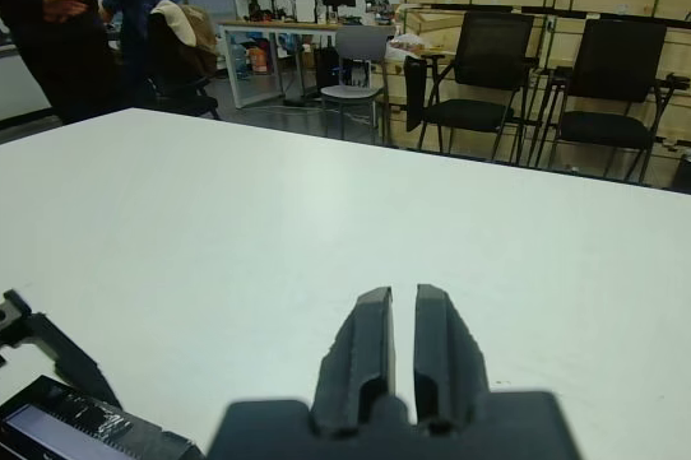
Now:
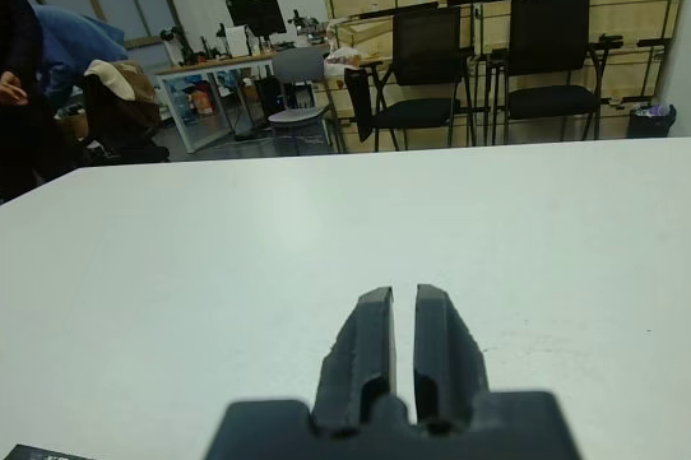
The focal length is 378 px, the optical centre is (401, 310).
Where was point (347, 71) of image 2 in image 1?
[408, 59]
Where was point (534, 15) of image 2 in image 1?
[607, 40]
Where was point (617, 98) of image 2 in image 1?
[672, 140]
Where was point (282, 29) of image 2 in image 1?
[351, 3]
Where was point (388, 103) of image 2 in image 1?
[441, 98]
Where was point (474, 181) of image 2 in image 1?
[513, 203]
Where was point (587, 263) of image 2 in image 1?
[607, 311]
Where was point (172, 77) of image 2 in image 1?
[235, 29]
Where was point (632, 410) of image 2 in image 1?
out of view
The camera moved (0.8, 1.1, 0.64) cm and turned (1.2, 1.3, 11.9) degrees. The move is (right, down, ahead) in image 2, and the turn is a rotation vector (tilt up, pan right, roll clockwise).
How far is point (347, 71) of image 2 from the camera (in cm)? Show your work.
In image 1: (408, 59)
Lens distortion: small
Without the rotation = (408, 59) rotated by (-1.2, -1.3, -11.9) degrees = (349, 75)
Parallax in y = 75 - 71 = 4 px, too small to triangulate
Depth ~ 213.3 cm
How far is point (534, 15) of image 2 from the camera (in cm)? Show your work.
In image 1: (607, 40)
Lens distortion: small
Without the rotation = (607, 40) rotated by (-1.2, -1.3, -11.9) degrees = (536, 20)
Parallax in y = 20 - 15 = 5 px, too small to triangulate
Depth ~ 200.9 cm
